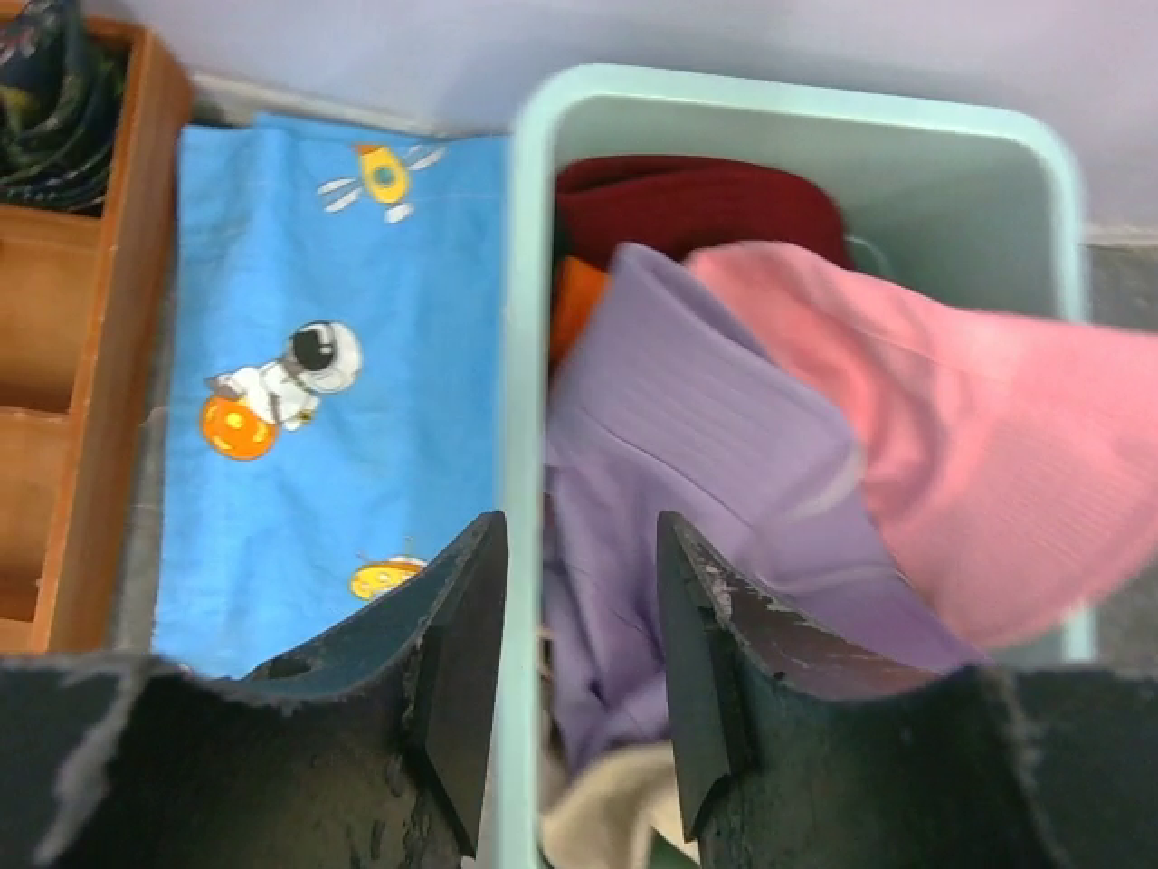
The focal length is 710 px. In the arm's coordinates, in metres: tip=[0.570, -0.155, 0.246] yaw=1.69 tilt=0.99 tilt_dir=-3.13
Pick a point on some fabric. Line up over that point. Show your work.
Fabric: pixel (1006, 429)
Where the gripper would land: (540, 517)
Error right in the image: about 0.138 m
Error up in the image: about 0.026 m
Image right, in the arm's axes = (cos(yaw), sin(yaw)) = (cos(1.69), sin(1.69)) = (-0.119, 0.993)
Image up, in the arm's axes = (-sin(yaw), cos(yaw)) = (-0.993, -0.119)
Move = error right * image right + error up * image up = 0.138 * (-0.119, 0.993) + 0.026 * (-0.993, -0.119) = (-0.042, 0.134) m
Goal = tip + move = (0.570, -0.155) + (-0.042, 0.134) = (0.528, -0.021) m
Distance to move = sqrt((-0.042)^2 + 0.134^2) = 0.140 m
Lined up to begin with (within 0.02 m)? 0.140 >= 0.02, so no
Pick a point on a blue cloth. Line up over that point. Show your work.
Blue cloth: pixel (339, 294)
Where the gripper would land: (540, 517)
Error right in the image: about -0.088 m
Error up in the image: about 0.109 m
Image right, in the arm's axes = (cos(yaw), sin(yaw)) = (cos(1.69), sin(1.69)) = (-0.119, 0.993)
Image up, in the arm's axes = (-sin(yaw), cos(yaw)) = (-0.993, -0.119)
Move = error right * image right + error up * image up = -0.088 * (-0.119, 0.993) + 0.109 * (-0.993, -0.119) = (-0.098, -0.100) m
Goal = tip + move = (0.570, -0.155) + (-0.098, -0.100) = (0.472, -0.255) m
Distance to move = sqrt((-0.098)^2 + (-0.100)^2) = 0.140 m
Lined up to begin with (within 0.02 m)? 0.140 >= 0.02, so no
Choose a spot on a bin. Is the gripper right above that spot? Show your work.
Bin: pixel (959, 198)
Where the gripper would land: (540, 517)
Error right in the image: about 0.181 m
Error up in the image: about 0.132 m
Image right, in the arm's axes = (cos(yaw), sin(yaw)) = (cos(1.69), sin(1.69)) = (-0.119, 0.993)
Image up, in the arm's axes = (-sin(yaw), cos(yaw)) = (-0.993, -0.119)
Move = error right * image right + error up * image up = 0.181 * (-0.119, 0.993) + 0.132 * (-0.993, -0.119) = (-0.153, 0.164) m
Goal = tip + move = (0.570, -0.155) + (-0.153, 0.164) = (0.417, 0.009) m
Distance to move = sqrt((-0.153)^2 + 0.164^2) = 0.224 m
Lined up (within 0.02 m)? 0.224 >= 0.02, so no
